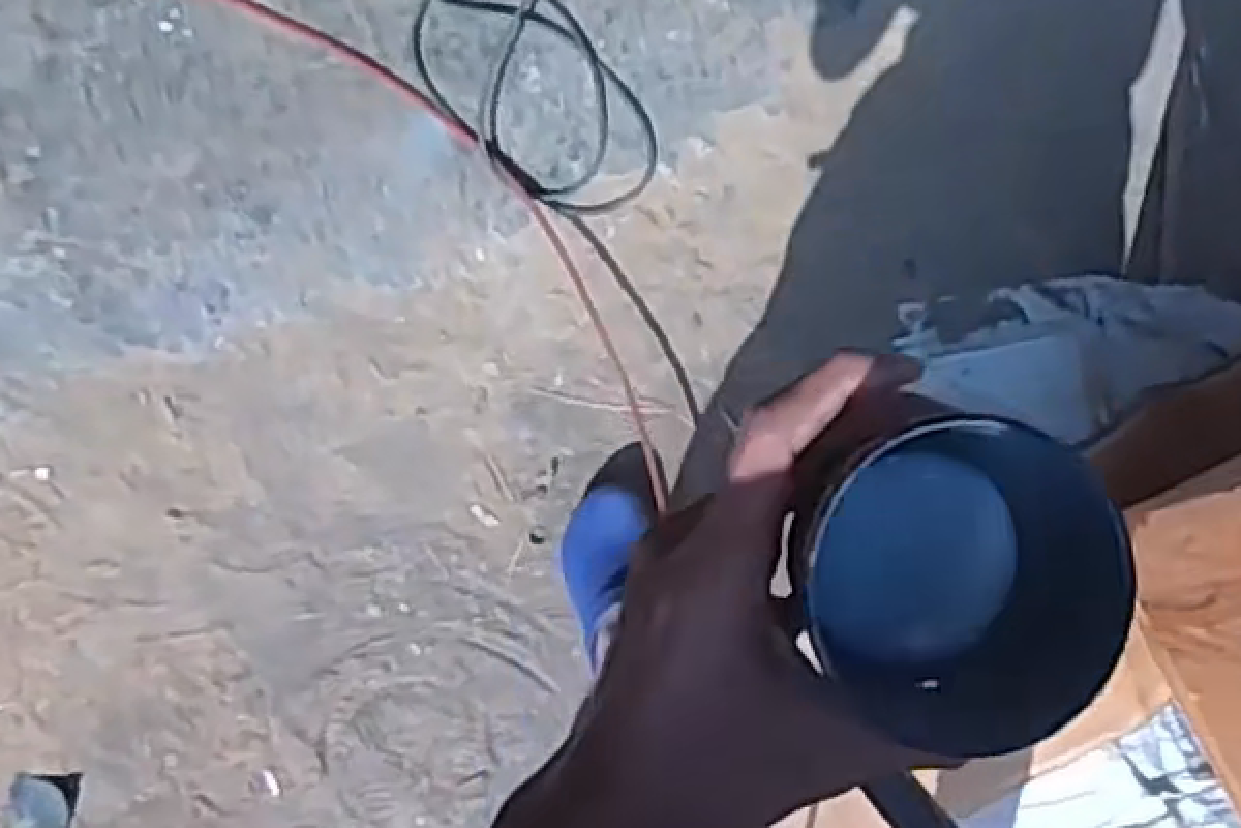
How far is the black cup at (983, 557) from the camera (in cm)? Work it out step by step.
Endpoints: (933, 403), (933, 762)
Actual size ≈ 10.3 cm
Size in the image = 762 - 403 = 359 px
Focal length ≈ 1210 px
Distance from the camera = focal length · actual size / size in the image = 1210 · 10.3 / 359 = 34.7 cm
